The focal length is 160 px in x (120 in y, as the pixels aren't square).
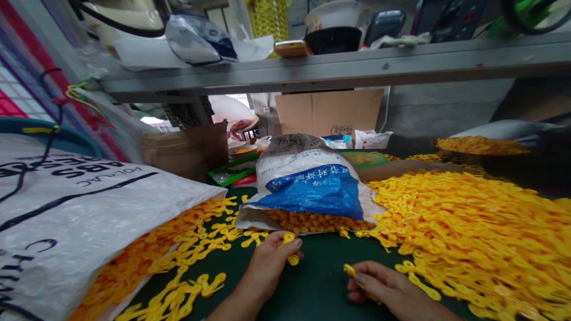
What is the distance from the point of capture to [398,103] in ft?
6.46

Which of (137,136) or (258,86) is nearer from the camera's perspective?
(137,136)

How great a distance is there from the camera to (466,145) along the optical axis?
0.70 meters

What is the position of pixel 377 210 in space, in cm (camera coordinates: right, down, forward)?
(24.8, 18.0, 40.6)

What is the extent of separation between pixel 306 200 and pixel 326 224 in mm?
160

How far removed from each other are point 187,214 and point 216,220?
0.280 feet

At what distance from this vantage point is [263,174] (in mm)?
531

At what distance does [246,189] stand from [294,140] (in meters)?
0.33

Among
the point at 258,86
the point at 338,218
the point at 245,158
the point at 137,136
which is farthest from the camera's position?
the point at 245,158

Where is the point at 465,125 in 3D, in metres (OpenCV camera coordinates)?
(2.151, -0.562, 1.798)

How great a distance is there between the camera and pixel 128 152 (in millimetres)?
533

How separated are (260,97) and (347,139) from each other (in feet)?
4.77

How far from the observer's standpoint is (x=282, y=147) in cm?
61.0

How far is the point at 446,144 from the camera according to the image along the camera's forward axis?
2.568 ft

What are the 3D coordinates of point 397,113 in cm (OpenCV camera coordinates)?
(145.7, -81.3, 204.0)

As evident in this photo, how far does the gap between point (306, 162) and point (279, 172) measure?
0.09 metres

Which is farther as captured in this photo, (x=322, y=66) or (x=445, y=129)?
(x=445, y=129)

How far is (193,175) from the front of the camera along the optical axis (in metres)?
0.66

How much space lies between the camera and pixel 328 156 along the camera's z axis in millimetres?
464

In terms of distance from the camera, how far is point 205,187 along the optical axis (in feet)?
1.67

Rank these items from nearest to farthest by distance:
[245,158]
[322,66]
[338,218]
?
[322,66], [338,218], [245,158]

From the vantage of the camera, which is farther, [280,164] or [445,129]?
[445,129]

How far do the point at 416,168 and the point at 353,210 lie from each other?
45.1 cm
